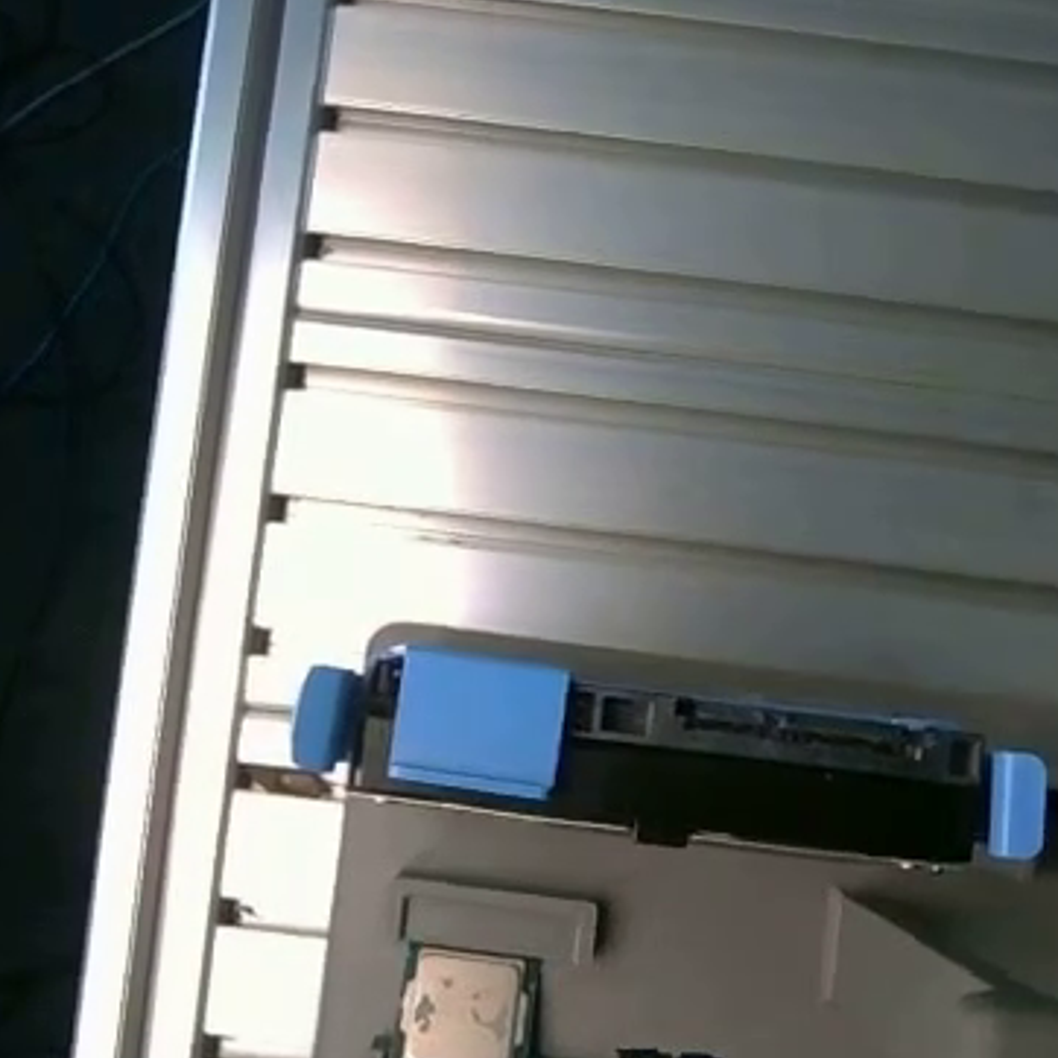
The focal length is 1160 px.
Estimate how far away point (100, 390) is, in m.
1.176
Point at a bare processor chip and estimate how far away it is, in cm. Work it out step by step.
Position in the image: (463, 1015)
Edge pixels: (401, 1005), (529, 1022)
Size in the image = √((529 - 401)² + (1022 - 1005)²) = 129 px
Actual size ≈ 3.6 cm
Distance from the camera = focal length × actual size / size in the image = 1160 × 3.6 / 129 = 32.4 cm
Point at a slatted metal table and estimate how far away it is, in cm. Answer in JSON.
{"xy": [881, 325], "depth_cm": 34.7}
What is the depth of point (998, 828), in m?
0.177
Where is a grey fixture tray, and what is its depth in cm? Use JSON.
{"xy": [781, 954], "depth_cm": 33.2}
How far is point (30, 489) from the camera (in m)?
1.170
